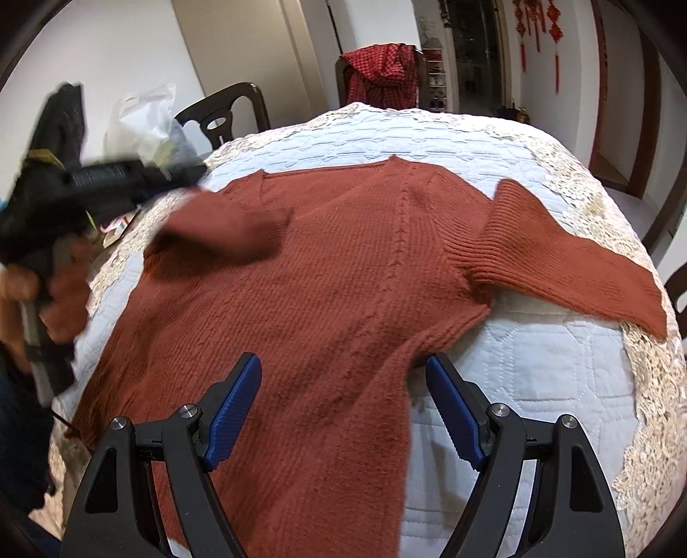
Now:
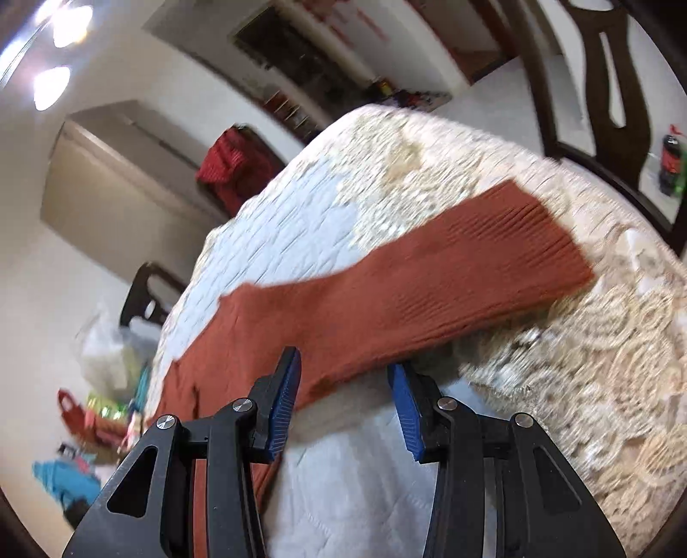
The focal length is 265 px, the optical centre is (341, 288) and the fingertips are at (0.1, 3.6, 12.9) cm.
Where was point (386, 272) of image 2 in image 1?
[600, 258]
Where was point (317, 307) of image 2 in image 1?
[556, 240]
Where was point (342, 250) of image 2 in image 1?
[560, 219]
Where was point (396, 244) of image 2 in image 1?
[603, 248]
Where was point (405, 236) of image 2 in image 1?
[604, 249]
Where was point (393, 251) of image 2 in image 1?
[599, 250]
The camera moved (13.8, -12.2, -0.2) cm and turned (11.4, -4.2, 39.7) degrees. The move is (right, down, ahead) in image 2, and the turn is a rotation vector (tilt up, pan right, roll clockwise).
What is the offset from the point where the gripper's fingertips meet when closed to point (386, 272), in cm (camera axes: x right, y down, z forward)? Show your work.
Same point in image 1: (600, 258)
Lens distortion: too large to triangulate
Estimated depth ≈ 13.7 cm
Right of the camera = (x − centre x) × depth ÷ focal length = (386 − 341) × 13.7 ÷ 265 = 2.3 cm
Down from the camera = (y − centre y) × depth ÷ focal length = (272 − 288) × 13.7 ÷ 265 = -0.8 cm
Offset = (right, down, depth) − fingertips = (2.3, -0.8, 13.7) − (0.1, 3.6, 12.9) = (2.2, -4.4, 0.8) cm
Between the fingers? no
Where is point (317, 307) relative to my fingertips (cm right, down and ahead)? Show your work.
Same point in image 1: (556, 240)
Lens distortion: too large to triangulate
Estimated depth ≈ 15.5 cm
Right of the camera = (x − centre x) × depth ÷ focal length = (317 − 341) × 15.5 ÷ 265 = -1.4 cm
Down from the camera = (y − centre y) × depth ÷ focal length = (307 − 288) × 15.5 ÷ 265 = 1.1 cm
Offset = (right, down, depth) − fingertips = (-1.4, 1.1, 15.5) − (0.1, 3.6, 12.9) = (-1.5, -2.5, 2.6) cm
Between the fingers? no
